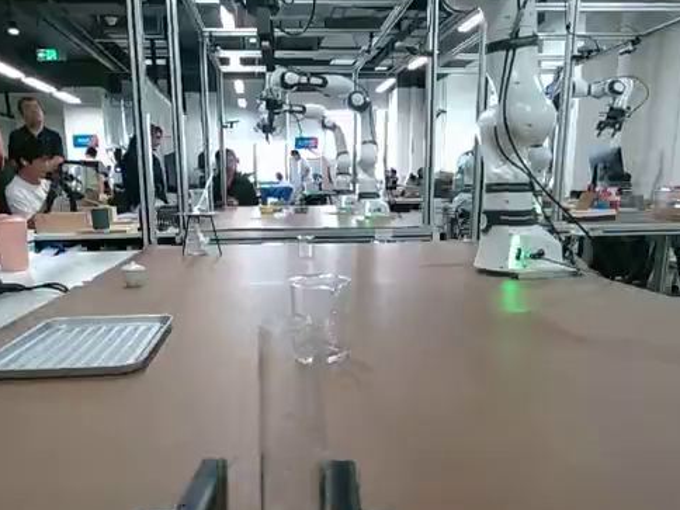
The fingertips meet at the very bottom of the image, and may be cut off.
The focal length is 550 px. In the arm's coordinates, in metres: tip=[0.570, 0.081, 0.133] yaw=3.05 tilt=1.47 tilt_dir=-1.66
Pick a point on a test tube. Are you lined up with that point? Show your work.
Test tube: at (288, 458)
Where the gripper would land, going straight down: (280, 486)
Error right in the image: about 0.004 m
Error up in the image: about -0.023 m, after correcting for the viewing angle (in raw pixels, the point is above the landing spot)
Image right, in the arm's axes = (cos(yaw), sin(yaw)) = (cos(3.05), sin(3.05)) = (-0.996, 0.091)
Image up, in the arm's axes = (-sin(yaw), cos(yaw)) = (-0.091, -0.996)
Move = error right * image right + error up * image up = 0.004 * (-0.996, 0.091) + (-0.023) * (-0.091, -0.996) = (-0.002, 0.023) m
Target = tip + move = (0.570, 0.081) + (-0.002, 0.023) = (0.568, 0.104) m
Distance to move = sqrt((-0.002)^2 + 0.023^2) = 0.023 m
Lined up (within 0.02 m)? 0.023 >= 0.02, so no
